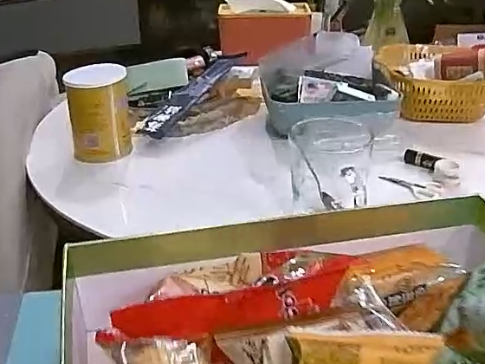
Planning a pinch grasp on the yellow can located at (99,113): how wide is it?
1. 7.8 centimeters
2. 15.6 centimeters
1
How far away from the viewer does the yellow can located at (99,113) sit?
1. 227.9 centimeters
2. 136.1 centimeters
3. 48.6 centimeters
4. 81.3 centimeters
4
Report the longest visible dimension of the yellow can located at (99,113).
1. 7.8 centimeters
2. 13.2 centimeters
2
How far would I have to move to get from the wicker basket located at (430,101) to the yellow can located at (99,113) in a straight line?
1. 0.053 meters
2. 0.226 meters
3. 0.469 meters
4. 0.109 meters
3
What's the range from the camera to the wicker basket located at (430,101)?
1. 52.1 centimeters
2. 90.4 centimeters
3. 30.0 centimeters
2
